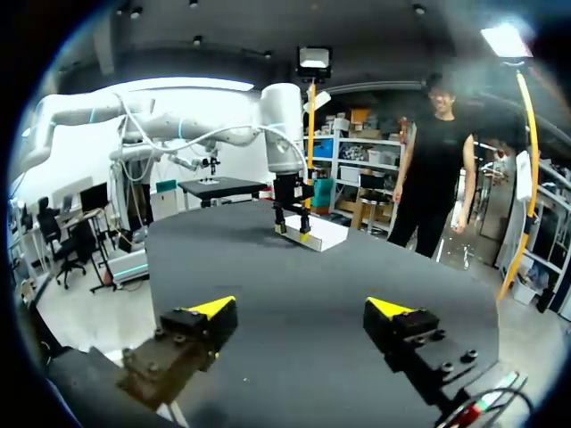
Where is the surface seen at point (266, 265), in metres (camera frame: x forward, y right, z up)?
(0.452, -0.079, -0.091)

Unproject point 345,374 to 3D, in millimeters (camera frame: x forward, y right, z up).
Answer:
(192, 65, -199)

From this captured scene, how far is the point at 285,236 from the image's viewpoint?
0.622m

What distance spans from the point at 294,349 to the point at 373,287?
23.2cm

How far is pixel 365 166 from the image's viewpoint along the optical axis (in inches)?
105.12

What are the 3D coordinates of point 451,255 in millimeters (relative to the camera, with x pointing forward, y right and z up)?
(2050, 2262, -398)

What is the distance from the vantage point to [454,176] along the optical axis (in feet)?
2.664

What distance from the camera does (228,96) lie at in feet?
8.738

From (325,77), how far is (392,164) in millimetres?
1797

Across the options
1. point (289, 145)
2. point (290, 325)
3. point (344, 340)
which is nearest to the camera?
point (344, 340)

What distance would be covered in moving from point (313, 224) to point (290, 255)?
6.65 inches

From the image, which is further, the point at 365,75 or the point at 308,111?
the point at 365,75

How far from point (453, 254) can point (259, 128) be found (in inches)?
118.41

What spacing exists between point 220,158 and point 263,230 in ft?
10.022

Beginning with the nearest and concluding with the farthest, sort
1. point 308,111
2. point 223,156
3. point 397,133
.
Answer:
point 308,111
point 397,133
point 223,156

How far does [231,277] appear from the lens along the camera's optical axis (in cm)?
39.2

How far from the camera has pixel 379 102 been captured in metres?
2.420

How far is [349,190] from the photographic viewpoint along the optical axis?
123.69 inches

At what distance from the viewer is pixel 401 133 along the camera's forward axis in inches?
76.46

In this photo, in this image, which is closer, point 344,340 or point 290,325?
point 344,340

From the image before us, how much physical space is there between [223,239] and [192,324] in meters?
0.550

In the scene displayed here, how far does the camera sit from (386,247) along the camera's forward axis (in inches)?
22.84
